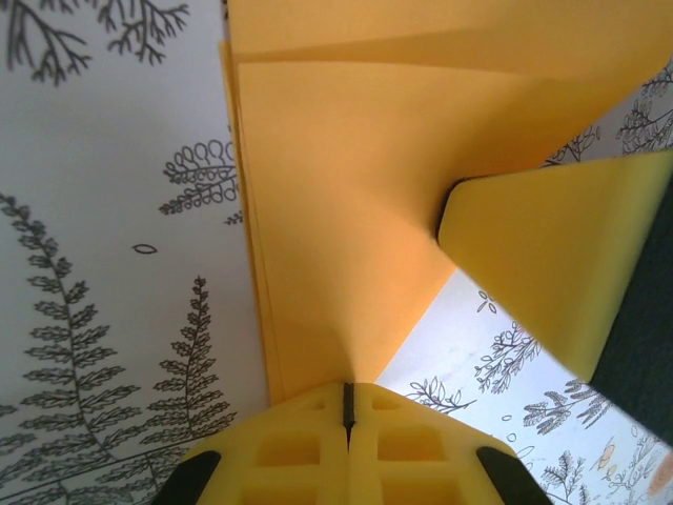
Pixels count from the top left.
Operator: Any idea how far the spot at (423, 337) is from the orange paper at (346, 189)? (Unit: mm)
Robot: About 45 mm
Operator: Could you estimate how far the orange paper at (346, 189) is from the camera? (Unit: mm)
Robot: About 77 mm
Operator: What's the z-distance of the spot at (184, 287) from the camera? (Unit: mm)
Robot: About 68 mm
